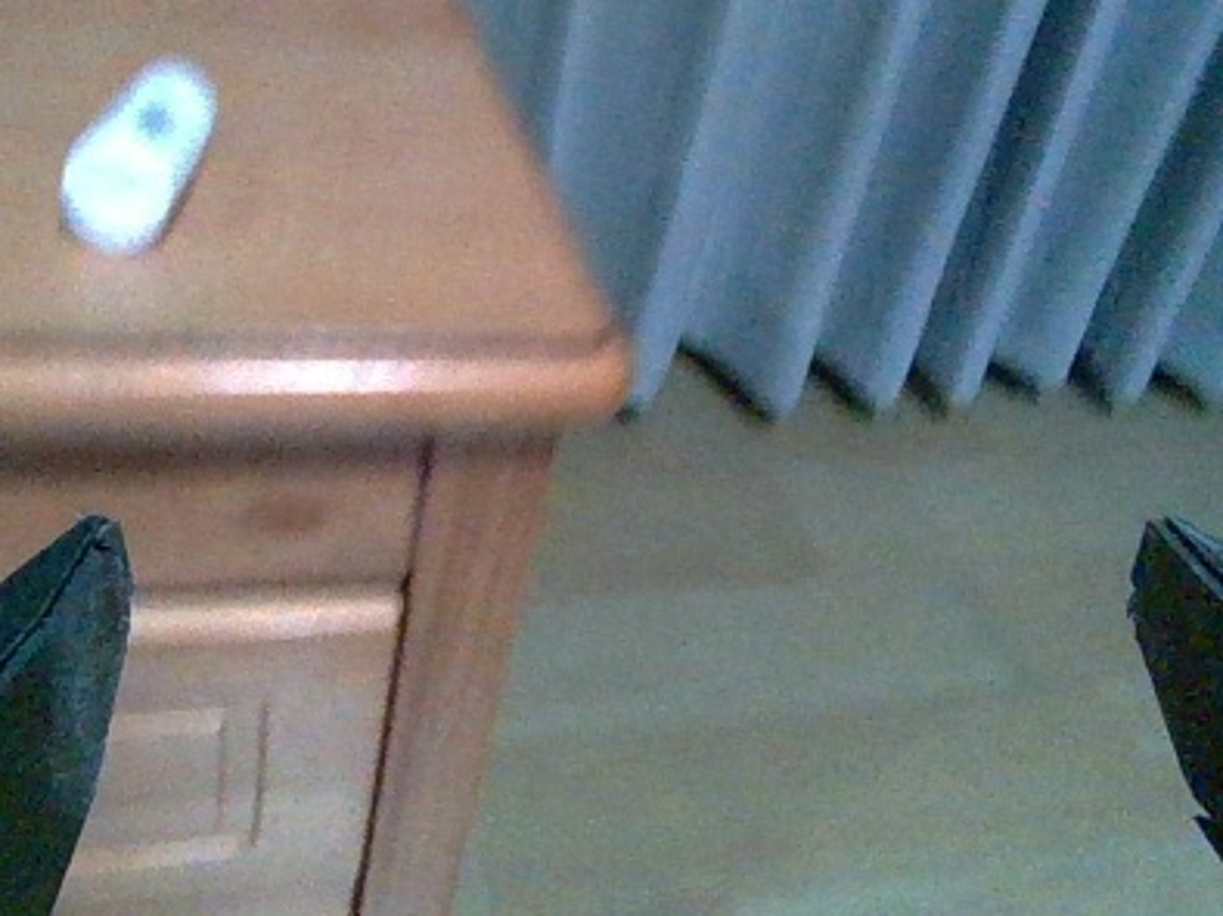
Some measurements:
(1) Quick check: the medicine bottle wider than 6 cm? Write 1 for yes and 0 for no.
Solution: 0
(2) Estimate the camera's range to the medicine bottle.
Solution: The camera is 33.2 cm from the medicine bottle.
